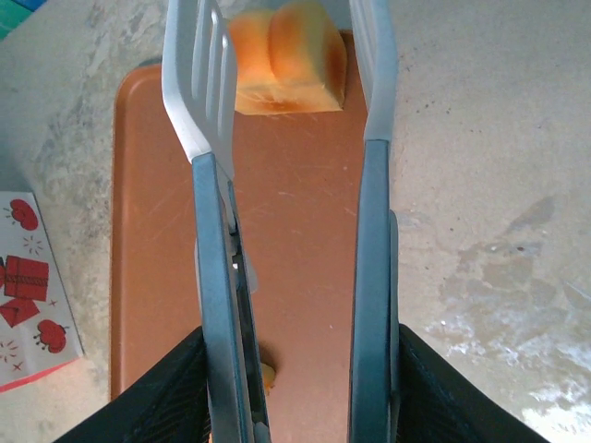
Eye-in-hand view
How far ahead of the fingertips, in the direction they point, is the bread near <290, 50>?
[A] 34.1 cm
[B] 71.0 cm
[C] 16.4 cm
C
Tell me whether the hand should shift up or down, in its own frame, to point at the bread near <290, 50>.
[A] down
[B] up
B
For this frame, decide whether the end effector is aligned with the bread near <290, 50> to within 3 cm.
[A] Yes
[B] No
B
